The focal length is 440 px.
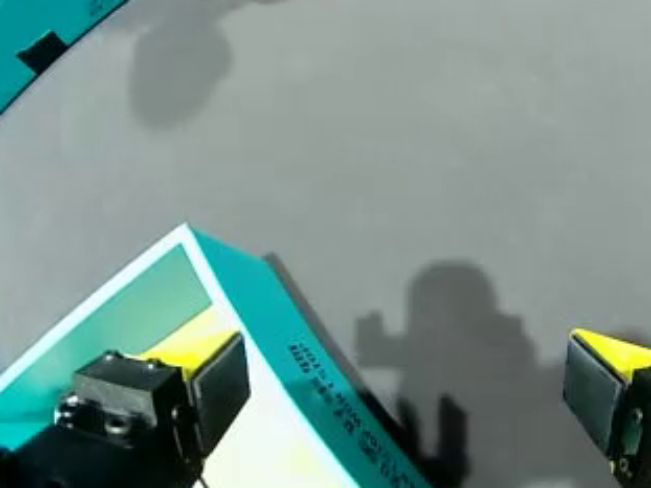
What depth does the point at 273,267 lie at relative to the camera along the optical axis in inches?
14.76

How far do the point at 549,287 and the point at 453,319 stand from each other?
0.274 feet

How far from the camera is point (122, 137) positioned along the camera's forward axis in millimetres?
433

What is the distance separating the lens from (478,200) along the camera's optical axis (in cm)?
35.0

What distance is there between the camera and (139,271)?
0.24 m

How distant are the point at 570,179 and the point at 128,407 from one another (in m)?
0.37

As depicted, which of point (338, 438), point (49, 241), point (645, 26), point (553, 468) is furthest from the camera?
point (49, 241)

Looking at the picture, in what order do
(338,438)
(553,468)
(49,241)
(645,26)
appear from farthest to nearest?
(49,241) > (645,26) > (553,468) > (338,438)

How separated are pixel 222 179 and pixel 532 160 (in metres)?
0.28

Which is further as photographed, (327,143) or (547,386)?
(327,143)

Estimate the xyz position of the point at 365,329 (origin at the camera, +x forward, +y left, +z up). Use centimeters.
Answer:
(35.1, -3.0, -6.9)

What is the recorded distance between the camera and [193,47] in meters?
0.44

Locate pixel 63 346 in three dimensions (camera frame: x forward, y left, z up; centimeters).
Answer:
(26.0, 18.2, -7.5)

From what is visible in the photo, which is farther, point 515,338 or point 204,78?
point 204,78

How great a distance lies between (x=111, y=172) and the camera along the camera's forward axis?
0.43 metres

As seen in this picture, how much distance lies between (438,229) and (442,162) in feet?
0.19

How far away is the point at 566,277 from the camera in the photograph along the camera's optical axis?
0.32 m

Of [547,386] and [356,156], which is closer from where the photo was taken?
[547,386]

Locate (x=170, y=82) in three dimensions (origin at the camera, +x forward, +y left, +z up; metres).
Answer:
(0.433, 0.173, 0.162)

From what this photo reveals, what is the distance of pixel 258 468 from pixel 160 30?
0.46m

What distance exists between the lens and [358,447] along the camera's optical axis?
24.8 centimetres

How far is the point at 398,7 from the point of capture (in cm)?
39.8

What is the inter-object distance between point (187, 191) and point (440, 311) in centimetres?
25.0
